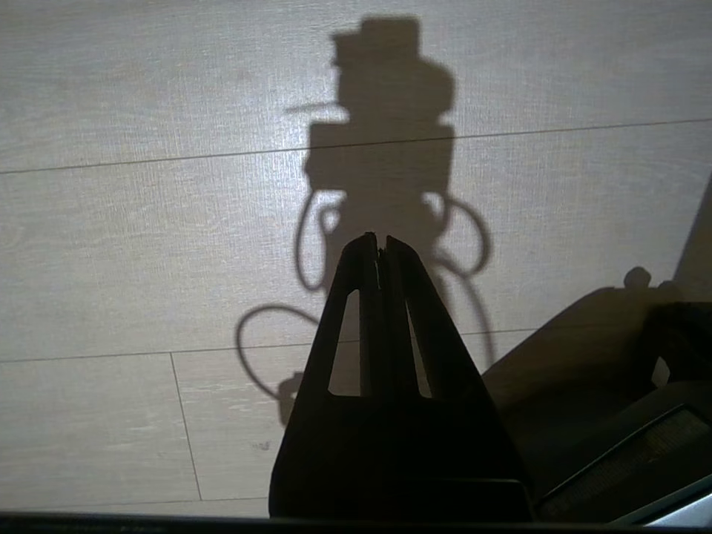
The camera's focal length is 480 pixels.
<question>At what distance from the camera does point column 268, row 297 appear? (Unit: metres) A rough figure will do.</question>
<answer>0.48</answer>
<question>At what distance from the camera does point column 611, row 391 appear? (Unit: metres) A rough figure will do.</question>
<answer>0.51</answer>
<question>At what distance from the camera does point column 41, row 213 appear? (Unit: metres) A rough figure will do.</question>
<answer>0.45</answer>
<question>At what distance from the camera does point column 191, row 245 appear? (Unit: metres) A rough figure will do.</question>
<answer>0.46</answer>
<question>At what distance from the camera does point column 19, row 386 appear? (Unit: metres) A rough figure will do.</question>
<answer>0.51</answer>
<question>At what distance from the camera does point column 282, row 394 appear? (Unit: metres) A rough figure will do.</question>
<answer>0.51</answer>
<question>Distance from point column 611, row 391 to point column 191, row 245? (Unit: metres) A rough figure will do.</question>
<answer>0.45</answer>
